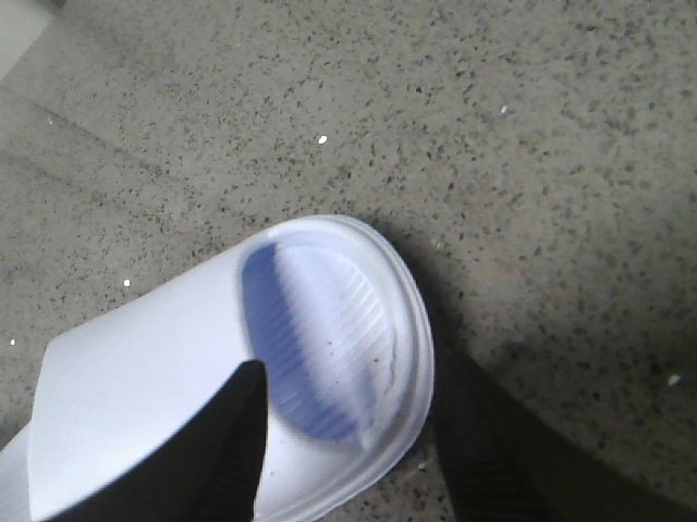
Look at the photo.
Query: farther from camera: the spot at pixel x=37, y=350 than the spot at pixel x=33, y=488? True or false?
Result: true
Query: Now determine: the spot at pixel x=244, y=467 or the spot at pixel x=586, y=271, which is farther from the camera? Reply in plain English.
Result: The spot at pixel x=586, y=271, it's more distant.
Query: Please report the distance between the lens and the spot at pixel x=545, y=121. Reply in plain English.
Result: Approximately 171 millimetres.
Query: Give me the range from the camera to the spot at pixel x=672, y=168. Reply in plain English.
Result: I'd say 145 millimetres.
